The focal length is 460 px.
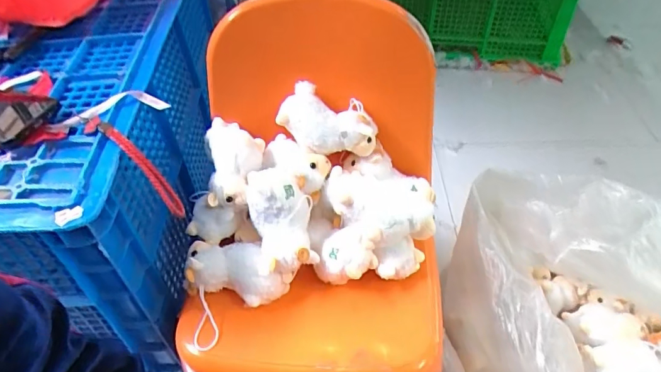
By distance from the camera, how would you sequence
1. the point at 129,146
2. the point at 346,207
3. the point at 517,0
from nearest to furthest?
the point at 129,146 < the point at 346,207 < the point at 517,0

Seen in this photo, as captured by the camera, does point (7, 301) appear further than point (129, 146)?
No

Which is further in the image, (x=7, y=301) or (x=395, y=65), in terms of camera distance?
(x=395, y=65)

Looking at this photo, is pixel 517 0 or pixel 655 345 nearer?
pixel 655 345

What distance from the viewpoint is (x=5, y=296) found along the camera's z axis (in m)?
0.261

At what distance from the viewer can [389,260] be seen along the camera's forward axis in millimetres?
580

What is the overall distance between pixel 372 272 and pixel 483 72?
1.072m

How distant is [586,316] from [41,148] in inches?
31.83

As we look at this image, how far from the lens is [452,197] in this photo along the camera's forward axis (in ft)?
4.078

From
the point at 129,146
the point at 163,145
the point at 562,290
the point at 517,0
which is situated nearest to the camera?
the point at 129,146

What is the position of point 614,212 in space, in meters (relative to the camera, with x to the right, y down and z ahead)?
(0.429, 0.040, 0.693)

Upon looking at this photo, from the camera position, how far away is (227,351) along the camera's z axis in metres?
0.534

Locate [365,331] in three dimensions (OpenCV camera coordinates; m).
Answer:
(0.041, 0.171, 0.537)

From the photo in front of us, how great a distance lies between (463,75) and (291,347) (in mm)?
1184

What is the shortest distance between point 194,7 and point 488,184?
602 mm

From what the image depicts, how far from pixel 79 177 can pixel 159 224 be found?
0.539 ft

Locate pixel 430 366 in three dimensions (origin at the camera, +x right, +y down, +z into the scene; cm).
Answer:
(11.5, 20.8, 52.9)

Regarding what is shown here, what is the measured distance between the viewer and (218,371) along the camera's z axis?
525 mm

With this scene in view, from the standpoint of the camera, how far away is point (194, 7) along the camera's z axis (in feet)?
2.542

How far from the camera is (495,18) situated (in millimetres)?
1382

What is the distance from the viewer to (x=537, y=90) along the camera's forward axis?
1.367 m

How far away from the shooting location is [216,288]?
22.36 inches

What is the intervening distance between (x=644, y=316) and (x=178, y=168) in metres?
0.751
